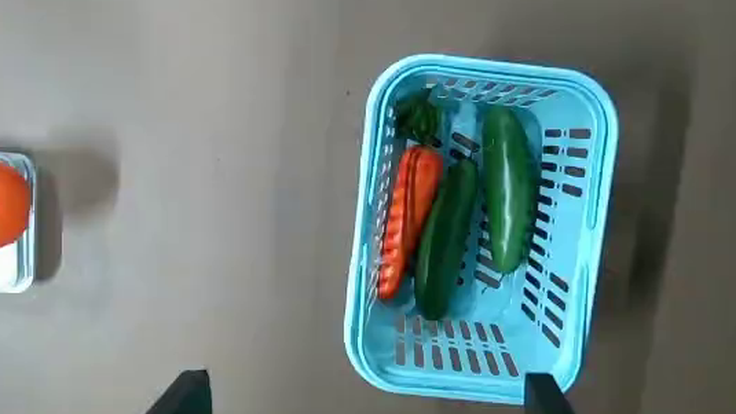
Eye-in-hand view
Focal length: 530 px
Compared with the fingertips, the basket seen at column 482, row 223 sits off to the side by 3.8 inches to the right.
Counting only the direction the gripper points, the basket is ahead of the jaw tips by 16.6 inches.
